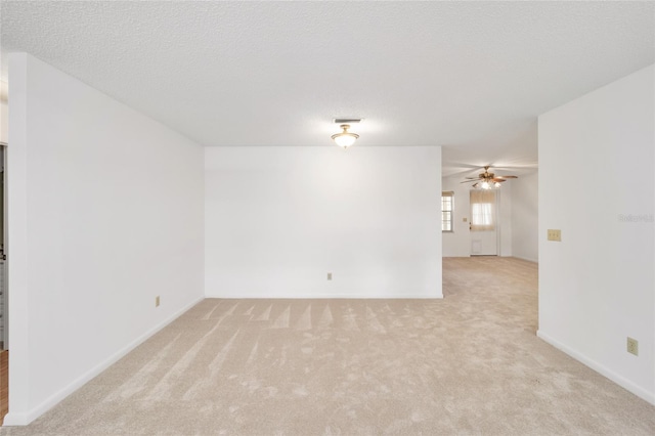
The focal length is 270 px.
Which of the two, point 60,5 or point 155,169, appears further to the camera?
point 155,169

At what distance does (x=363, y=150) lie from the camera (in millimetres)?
4590

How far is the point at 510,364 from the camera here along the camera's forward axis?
2500mm

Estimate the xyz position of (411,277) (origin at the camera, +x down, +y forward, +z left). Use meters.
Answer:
(1.01, 4.60, -1.42)

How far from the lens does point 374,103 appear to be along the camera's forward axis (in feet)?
8.97

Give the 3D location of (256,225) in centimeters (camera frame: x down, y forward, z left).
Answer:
(13, 465, 121)

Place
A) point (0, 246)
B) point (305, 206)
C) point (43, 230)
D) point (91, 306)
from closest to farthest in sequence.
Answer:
point (43, 230) < point (91, 306) < point (0, 246) < point (305, 206)

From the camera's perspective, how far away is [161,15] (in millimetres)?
1498

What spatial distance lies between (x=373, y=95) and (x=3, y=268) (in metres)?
4.01

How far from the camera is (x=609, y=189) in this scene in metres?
2.36

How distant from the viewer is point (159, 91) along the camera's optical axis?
2.47 meters

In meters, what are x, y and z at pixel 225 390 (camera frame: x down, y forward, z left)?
(1.35, 2.13, 0.80)

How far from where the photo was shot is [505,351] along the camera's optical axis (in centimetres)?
275

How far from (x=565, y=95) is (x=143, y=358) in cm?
473

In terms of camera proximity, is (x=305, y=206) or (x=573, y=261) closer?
(x=573, y=261)

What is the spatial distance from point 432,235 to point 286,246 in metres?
2.48

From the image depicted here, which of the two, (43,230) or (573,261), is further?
(573,261)

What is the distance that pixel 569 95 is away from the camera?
258 centimetres

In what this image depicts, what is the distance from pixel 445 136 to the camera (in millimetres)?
3992

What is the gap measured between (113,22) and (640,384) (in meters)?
4.39

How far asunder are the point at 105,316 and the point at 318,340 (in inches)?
80.9

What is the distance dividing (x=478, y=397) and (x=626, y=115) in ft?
8.39

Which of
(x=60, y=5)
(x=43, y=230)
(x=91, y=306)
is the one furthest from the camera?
(x=91, y=306)
